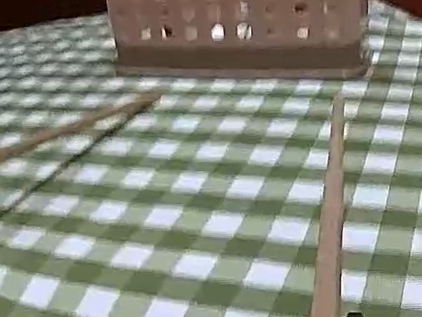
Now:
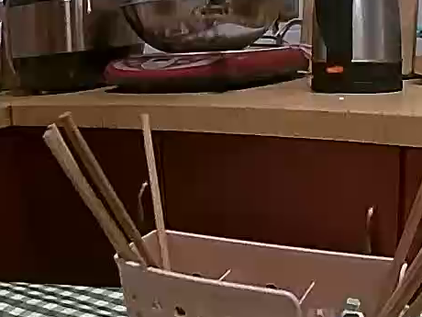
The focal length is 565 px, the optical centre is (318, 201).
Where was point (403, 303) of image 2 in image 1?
out of view
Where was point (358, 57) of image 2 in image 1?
out of view
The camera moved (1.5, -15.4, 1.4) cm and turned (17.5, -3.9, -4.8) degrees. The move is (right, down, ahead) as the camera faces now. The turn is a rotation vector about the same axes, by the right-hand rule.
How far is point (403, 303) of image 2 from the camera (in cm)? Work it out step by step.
Same point in image 1: out of view, so can't triangulate
Depth by eye: about 29.4 cm
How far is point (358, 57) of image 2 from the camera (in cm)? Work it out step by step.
Same point in image 1: out of view, so can't triangulate
Depth by eye: about 82.8 cm
